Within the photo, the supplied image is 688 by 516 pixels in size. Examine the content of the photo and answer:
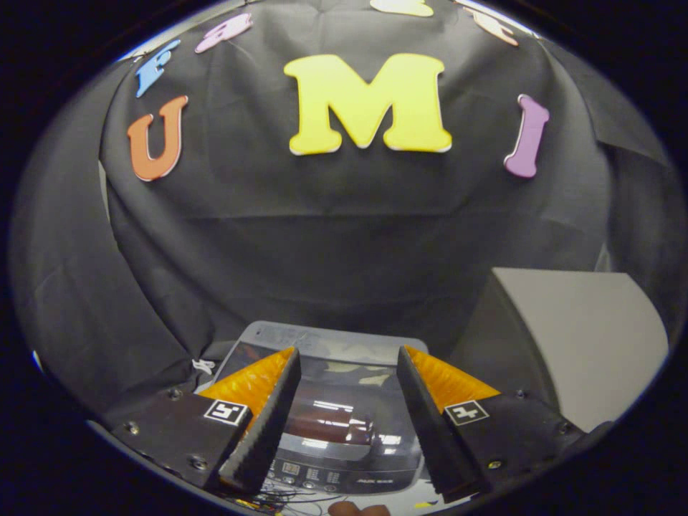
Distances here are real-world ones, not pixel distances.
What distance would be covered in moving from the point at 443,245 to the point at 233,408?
0.403 meters

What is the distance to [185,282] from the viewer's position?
529 mm

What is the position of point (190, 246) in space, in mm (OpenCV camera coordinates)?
(-357, -30, 452)

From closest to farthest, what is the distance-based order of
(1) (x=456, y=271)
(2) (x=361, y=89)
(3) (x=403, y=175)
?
(2) (x=361, y=89) → (3) (x=403, y=175) → (1) (x=456, y=271)

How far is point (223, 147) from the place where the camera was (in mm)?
306

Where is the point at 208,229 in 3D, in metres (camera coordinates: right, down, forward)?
(-0.279, -0.067, 0.415)

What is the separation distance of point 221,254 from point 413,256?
1.300 feet

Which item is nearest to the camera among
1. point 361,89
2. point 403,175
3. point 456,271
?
point 361,89

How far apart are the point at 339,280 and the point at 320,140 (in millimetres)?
297

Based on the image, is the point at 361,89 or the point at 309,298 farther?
the point at 309,298

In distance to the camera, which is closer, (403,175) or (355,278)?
(403,175)

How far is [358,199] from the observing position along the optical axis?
35.2cm

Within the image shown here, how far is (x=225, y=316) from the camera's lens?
58.4 centimetres

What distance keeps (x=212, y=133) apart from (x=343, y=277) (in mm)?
402

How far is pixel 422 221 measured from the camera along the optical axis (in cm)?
36.4

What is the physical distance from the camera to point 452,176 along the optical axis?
0.309 m

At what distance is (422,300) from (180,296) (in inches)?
26.16

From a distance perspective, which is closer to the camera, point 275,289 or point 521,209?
point 521,209

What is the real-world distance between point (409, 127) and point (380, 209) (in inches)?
6.18

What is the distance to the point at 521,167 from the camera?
277 millimetres

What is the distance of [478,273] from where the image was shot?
414mm

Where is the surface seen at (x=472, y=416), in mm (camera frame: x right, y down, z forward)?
(49, 71, 57)

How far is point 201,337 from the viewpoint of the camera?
2.032 feet
